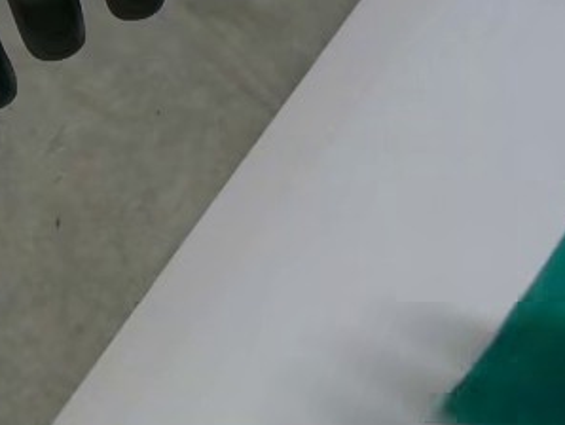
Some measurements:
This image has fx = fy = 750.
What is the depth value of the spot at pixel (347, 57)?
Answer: 64.5 centimeters
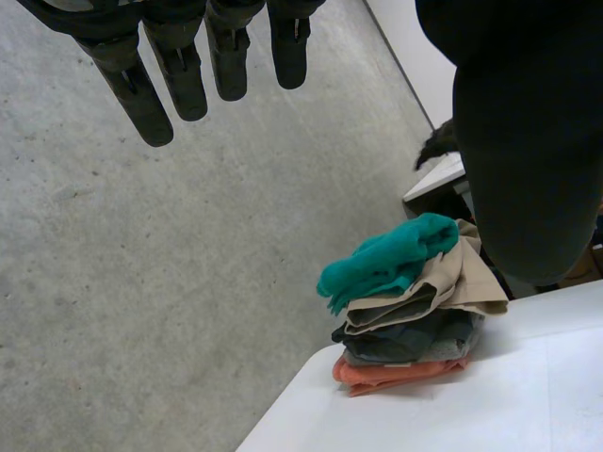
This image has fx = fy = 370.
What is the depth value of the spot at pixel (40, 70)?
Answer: 70.2 centimeters
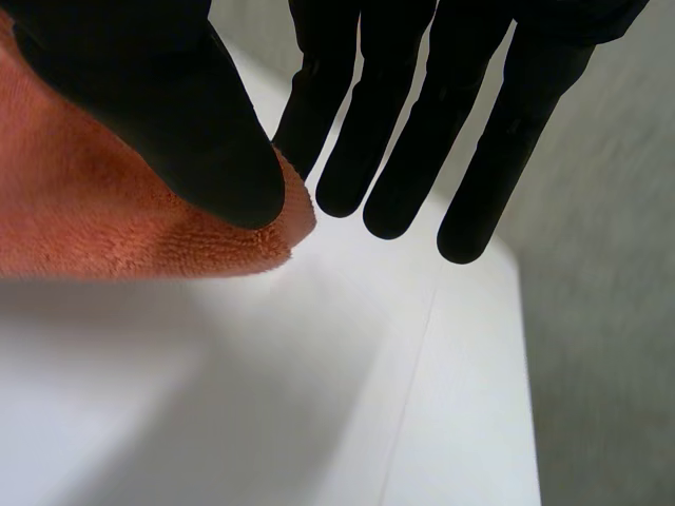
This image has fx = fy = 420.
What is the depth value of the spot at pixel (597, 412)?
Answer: 77.2 centimeters
